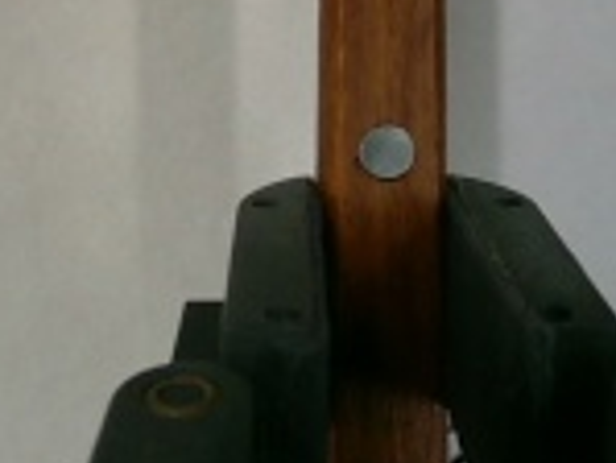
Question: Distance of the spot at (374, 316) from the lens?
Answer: Close to 3.5 inches.

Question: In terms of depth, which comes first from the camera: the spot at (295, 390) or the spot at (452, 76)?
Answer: The spot at (295, 390) is nearer.

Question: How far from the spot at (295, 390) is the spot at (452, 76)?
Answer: It's about 3.8 inches.

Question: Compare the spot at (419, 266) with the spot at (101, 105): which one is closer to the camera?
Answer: The spot at (419, 266) sits closer.

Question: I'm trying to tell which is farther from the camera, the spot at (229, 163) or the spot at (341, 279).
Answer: That would be the spot at (229, 163).

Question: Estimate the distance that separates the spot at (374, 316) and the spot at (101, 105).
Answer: Around 3.2 inches.

